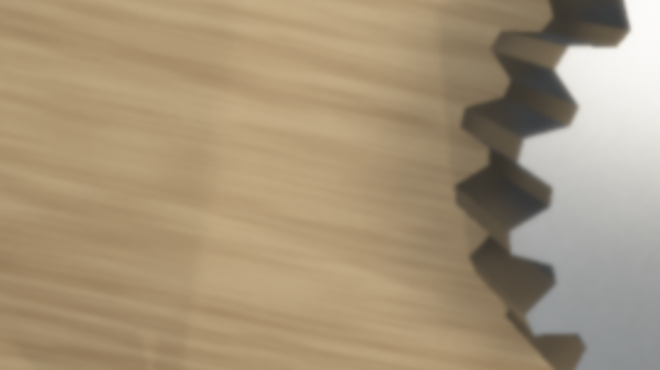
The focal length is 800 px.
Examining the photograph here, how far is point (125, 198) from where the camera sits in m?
0.08

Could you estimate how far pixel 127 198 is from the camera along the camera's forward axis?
3.19 inches

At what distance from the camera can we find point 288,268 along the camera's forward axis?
87 millimetres

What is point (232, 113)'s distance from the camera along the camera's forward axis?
0.08 metres

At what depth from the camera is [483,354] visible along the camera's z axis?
9.4 centimetres

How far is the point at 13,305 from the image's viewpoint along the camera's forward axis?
82mm

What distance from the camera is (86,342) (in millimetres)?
85

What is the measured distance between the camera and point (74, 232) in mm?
81

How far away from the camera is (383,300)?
90 mm
